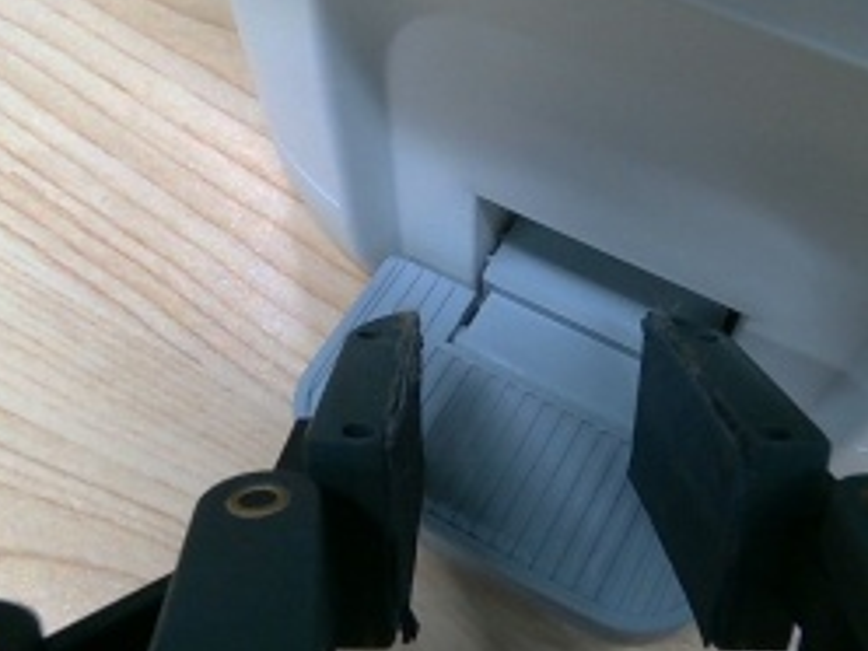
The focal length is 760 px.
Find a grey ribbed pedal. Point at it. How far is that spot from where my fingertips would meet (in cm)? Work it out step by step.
Where the fingertips would meet: at (528, 401), depth ≈ 11.2 cm
Grey ribbed pedal: at (533, 502), depth ≈ 11.1 cm
Ahead = object depth − fingertip depth = 11.1 − 11.2 = -0.1 cm
Right of the fingertips ≈ 0.1 cm
Down from the fingertips ≈ 1.5 cm
Distance = √(ahead² + right² + down²) = √((-0.1)² + 0.1² + 1.5²) = 1.5 cm
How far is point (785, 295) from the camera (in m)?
0.092
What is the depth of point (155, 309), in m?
0.136
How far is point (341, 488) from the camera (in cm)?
7.3
